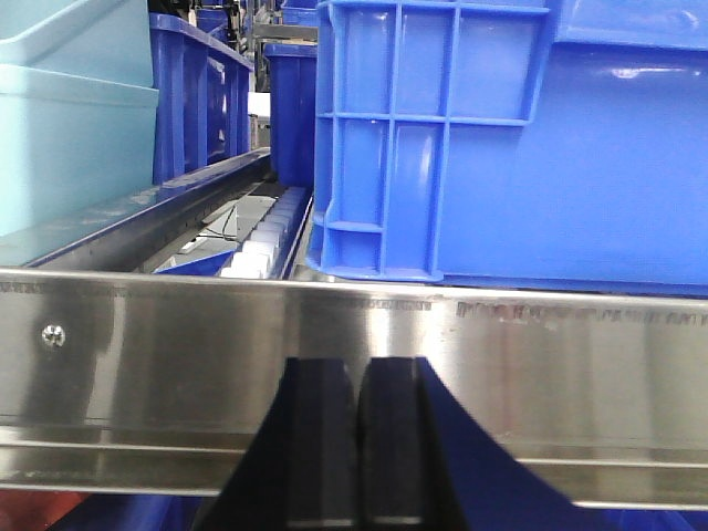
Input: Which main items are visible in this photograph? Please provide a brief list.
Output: Plastic bins, metal rails, white rollers, black gripper fingers
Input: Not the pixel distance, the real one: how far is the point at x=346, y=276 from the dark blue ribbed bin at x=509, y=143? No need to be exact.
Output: 10 cm.
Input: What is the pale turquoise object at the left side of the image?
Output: A plastic bin
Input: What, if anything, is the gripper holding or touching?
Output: The gripper does not appear to be holding anything, as its dark fingers are closed together.
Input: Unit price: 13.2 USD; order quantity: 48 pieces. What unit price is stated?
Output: The stated unit price is 13.2 USD.
